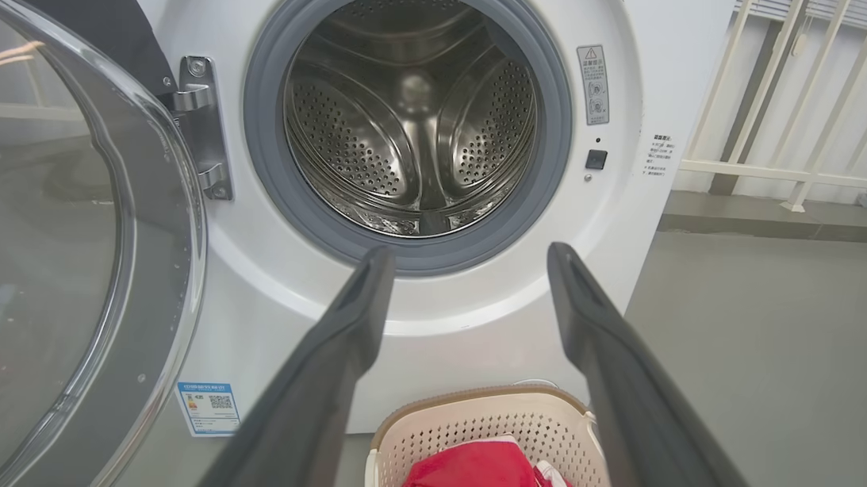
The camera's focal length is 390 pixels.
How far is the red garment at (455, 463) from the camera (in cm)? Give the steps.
Physical size ≈ 14.9 cm
Edge pixels: (416, 463), (529, 463)
Size in the image = 529 - 416 = 113 px
Depth = focal length * physical size / size in the image = 390 * 14.9 / 113 = 51.4 cm
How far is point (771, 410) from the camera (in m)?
0.792
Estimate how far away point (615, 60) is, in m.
0.370
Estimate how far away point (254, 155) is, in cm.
36.1
